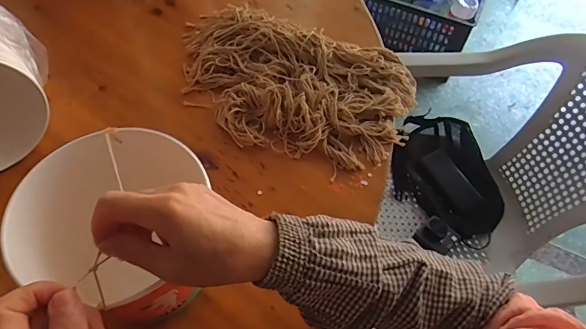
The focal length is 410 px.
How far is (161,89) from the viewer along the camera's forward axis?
23.42 inches

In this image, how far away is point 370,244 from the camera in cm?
32.5

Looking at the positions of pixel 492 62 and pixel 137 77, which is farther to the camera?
pixel 492 62

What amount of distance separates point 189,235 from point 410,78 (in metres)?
0.466

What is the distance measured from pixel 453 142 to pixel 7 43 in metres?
0.890

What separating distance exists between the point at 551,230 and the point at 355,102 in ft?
1.832

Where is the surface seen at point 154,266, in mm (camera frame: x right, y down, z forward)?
(-95, 70, 280)

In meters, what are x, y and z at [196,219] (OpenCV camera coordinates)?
(-0.064, 0.036, 0.269)

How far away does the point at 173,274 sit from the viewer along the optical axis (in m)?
0.279

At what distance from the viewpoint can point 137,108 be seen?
0.578 m

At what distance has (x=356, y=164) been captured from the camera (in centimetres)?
52.9

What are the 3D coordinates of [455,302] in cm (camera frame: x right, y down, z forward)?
(12.9, 10.9, 32.3)

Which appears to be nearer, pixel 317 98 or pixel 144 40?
pixel 317 98

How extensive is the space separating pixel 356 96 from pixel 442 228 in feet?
1.400

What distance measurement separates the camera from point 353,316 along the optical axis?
1.023 ft

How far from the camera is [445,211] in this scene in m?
0.931

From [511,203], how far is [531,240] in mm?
94

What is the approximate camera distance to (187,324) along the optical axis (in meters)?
0.416

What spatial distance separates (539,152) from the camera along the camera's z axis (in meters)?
0.877

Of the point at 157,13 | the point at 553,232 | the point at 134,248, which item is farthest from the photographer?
the point at 553,232

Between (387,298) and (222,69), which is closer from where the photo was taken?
(387,298)

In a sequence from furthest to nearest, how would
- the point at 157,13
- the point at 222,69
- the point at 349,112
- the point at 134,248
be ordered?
1. the point at 157,13
2. the point at 222,69
3. the point at 349,112
4. the point at 134,248

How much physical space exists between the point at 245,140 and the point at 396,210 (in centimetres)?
50.1
